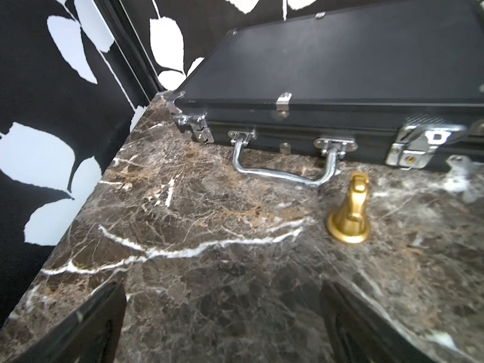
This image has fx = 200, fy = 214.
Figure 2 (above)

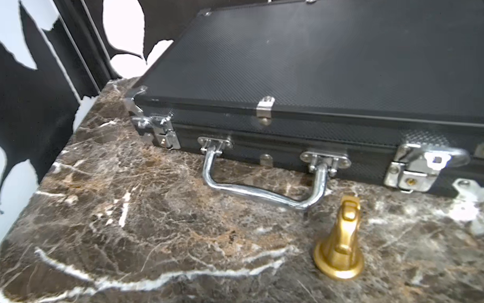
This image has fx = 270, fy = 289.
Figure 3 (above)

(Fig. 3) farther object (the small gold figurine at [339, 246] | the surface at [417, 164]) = the surface at [417, 164]
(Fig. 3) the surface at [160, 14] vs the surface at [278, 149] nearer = the surface at [278, 149]
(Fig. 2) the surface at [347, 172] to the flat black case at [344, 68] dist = 9cm
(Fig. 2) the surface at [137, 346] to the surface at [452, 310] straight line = 21cm
